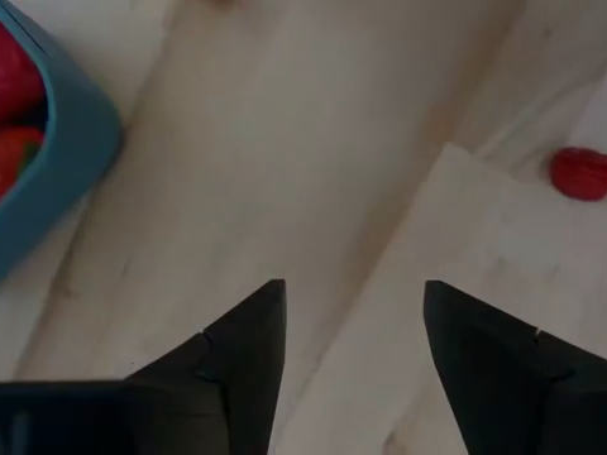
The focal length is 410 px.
<question>To centre the big red toy tomato at pixel (x=0, y=163) in the shot, which way should the camera pan, right or left?
A. left
B. right</question>
<answer>A</answer>
<question>Does the left half of the photo contain more or less of the small teal-blue plastic tub at pixel (x=76, y=157) than the right half?
A. more
B. less</question>
<answer>A</answer>
